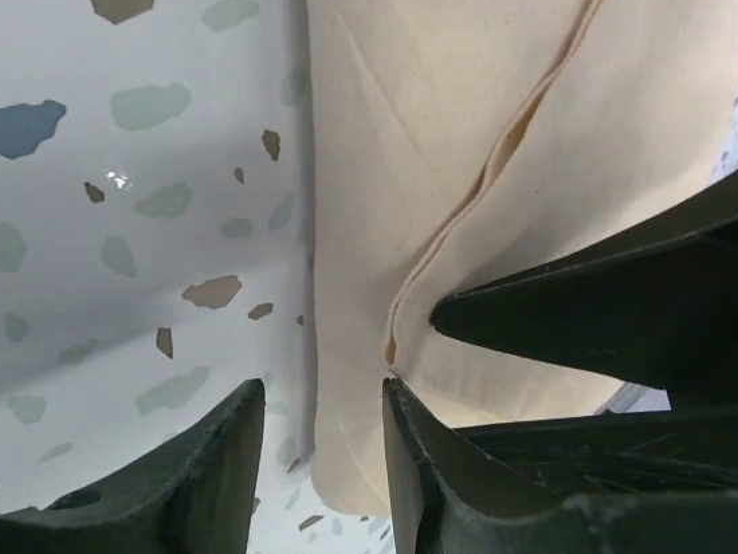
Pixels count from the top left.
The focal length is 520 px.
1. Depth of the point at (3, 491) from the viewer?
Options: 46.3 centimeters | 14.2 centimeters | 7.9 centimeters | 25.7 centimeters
14.2 centimeters
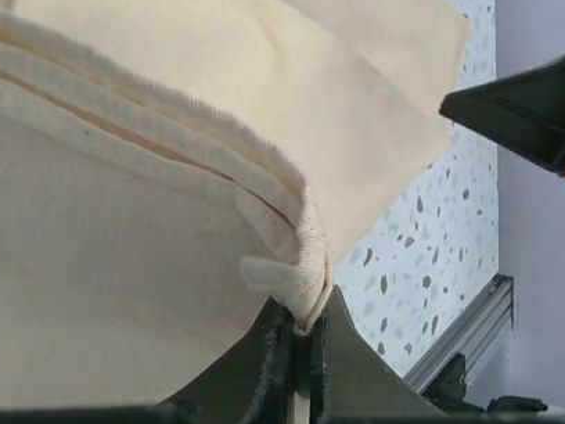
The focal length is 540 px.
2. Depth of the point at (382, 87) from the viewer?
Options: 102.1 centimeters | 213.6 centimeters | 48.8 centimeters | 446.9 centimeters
48.8 centimeters
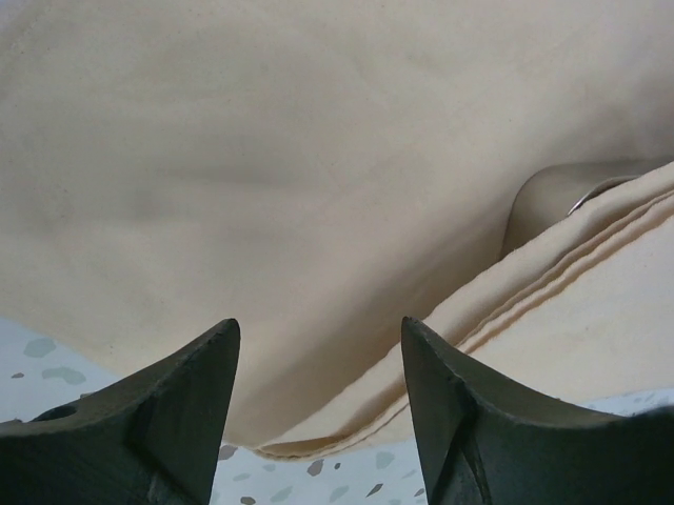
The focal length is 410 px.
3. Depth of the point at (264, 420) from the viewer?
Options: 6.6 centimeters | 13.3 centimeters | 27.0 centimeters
27.0 centimeters
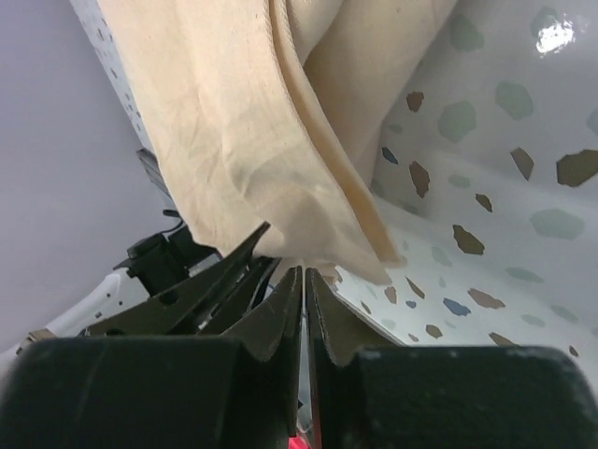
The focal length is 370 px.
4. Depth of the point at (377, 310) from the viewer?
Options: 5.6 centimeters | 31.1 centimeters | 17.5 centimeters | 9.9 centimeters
31.1 centimeters
